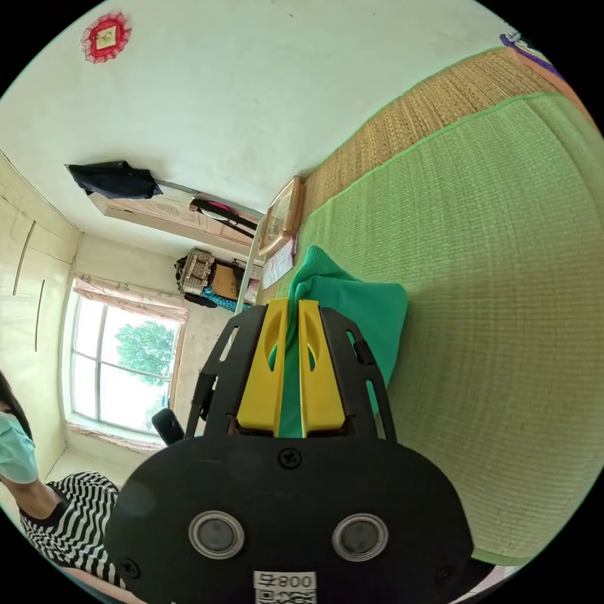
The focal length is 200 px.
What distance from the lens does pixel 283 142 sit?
2.465 ft

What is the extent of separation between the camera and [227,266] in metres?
2.810

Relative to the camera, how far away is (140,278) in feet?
8.516

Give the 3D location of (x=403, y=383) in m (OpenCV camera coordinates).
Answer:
(0.187, 0.146, 0.320)

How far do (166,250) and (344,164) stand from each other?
119.34 inches

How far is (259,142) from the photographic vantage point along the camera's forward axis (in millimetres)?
755

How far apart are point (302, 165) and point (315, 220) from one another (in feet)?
1.238

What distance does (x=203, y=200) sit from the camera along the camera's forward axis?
4.147ft

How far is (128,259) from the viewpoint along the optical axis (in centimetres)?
249.2

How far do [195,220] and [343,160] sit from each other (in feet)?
5.534

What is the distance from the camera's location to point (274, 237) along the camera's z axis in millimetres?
1059

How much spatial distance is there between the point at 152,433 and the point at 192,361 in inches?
75.43

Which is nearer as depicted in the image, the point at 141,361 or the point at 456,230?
the point at 456,230

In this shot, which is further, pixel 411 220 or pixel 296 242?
pixel 296 242

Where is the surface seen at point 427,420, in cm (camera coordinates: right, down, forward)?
(21.0, 19.3, 25.9)

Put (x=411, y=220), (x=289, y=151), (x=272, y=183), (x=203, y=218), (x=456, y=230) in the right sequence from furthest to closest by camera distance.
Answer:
(x=203, y=218)
(x=272, y=183)
(x=289, y=151)
(x=411, y=220)
(x=456, y=230)

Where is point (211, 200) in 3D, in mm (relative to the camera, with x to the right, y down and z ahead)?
(-666, -757, 1283)

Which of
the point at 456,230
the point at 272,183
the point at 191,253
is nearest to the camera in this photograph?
the point at 456,230

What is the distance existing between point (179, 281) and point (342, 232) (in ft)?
8.505

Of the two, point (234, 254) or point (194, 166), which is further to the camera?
point (234, 254)

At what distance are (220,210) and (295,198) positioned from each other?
0.741 m

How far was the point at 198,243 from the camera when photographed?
2224mm

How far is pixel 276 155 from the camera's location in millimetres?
837
